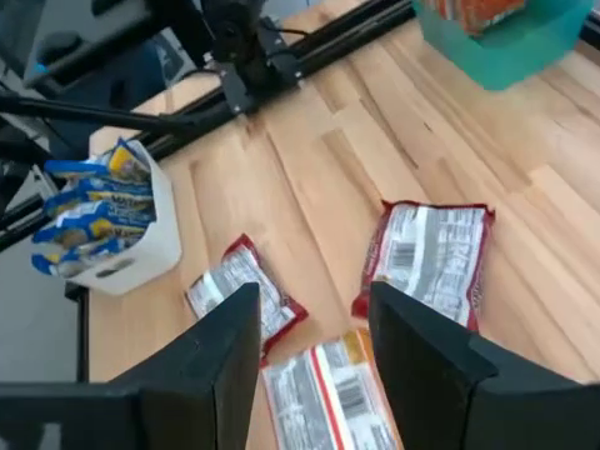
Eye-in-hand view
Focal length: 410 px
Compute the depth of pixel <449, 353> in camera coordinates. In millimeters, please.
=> Depth: 69 mm.
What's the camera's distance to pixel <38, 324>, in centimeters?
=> Around 173 cm.
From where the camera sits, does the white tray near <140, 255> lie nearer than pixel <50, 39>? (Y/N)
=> Y
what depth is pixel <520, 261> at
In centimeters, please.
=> It's roughly 39 cm from the lens.
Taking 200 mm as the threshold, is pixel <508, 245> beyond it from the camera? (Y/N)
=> Y
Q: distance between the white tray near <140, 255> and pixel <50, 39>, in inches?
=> Around 28 in.
